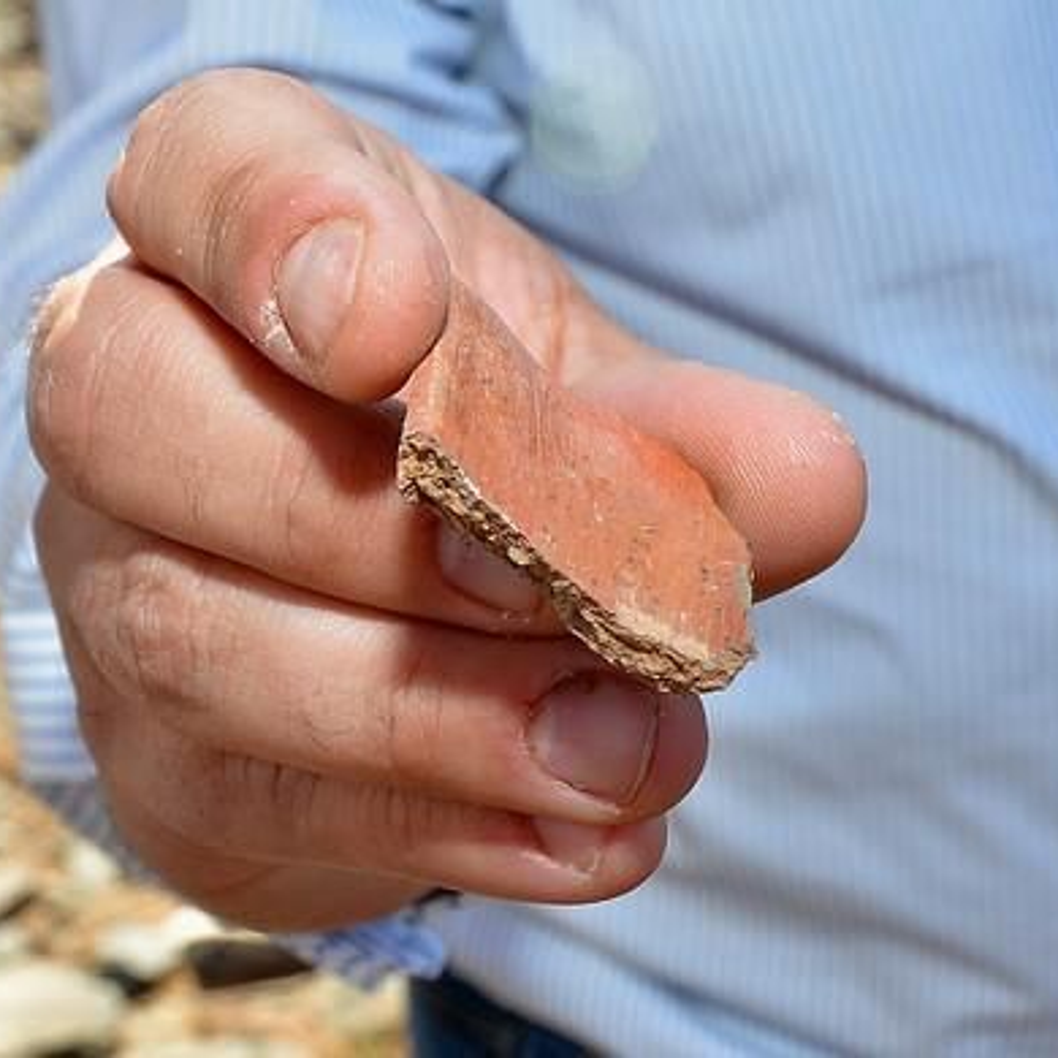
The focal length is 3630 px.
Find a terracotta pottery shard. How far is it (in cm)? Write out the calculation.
Pixel: (576, 508)
Edge pixels: (424, 362), (744, 660)
Size in the image = sqrt((744 - 424)**2 + (660 - 362)**2) = 437 px
Physical size ~ 4.3 cm
Distance = focal length * physical size / size in the image = 3630 * 4.3 / 437 = 35.7 cm
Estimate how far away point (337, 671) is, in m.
0.37
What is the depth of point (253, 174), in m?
0.37
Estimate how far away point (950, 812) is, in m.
0.49
